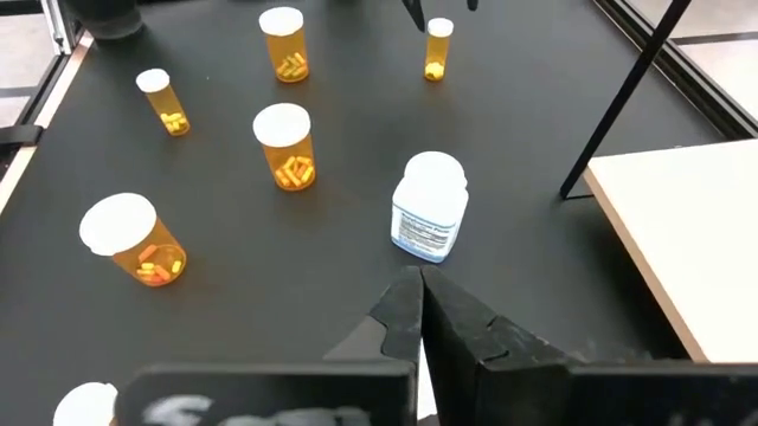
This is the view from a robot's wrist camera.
How far to go forward till I'm level with the white bottle at pixel (430,199)? Roughly is fine. Say it as you would aloud.
Answer:
Six inches.
Figure out whether the white bottle at pixel (430,199) lies left or right of the hand.
Answer:
Right.
